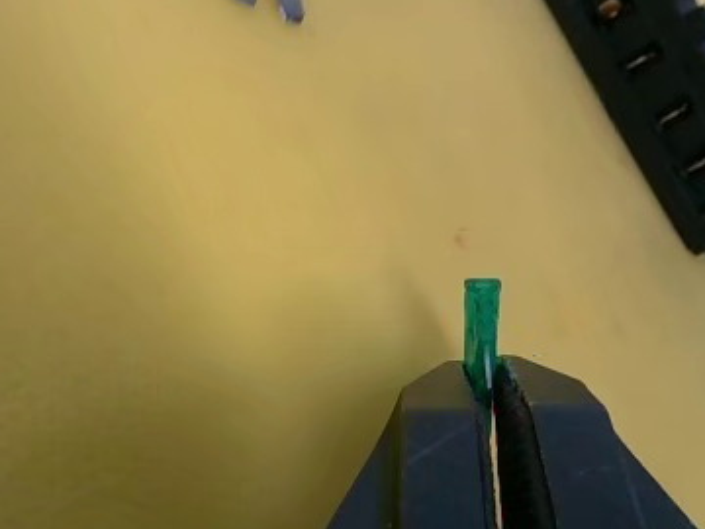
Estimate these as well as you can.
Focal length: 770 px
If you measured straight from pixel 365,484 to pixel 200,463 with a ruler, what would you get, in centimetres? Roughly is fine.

approx. 2 cm

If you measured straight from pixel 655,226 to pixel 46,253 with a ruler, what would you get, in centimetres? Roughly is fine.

approx. 17 cm

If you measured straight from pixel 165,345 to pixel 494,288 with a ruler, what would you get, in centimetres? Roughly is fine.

approx. 4 cm

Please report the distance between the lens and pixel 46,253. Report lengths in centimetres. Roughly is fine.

approx. 8 cm

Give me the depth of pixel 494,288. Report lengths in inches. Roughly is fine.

approx. 4 in

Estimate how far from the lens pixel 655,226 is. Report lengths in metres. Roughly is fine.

approx. 0.21 m

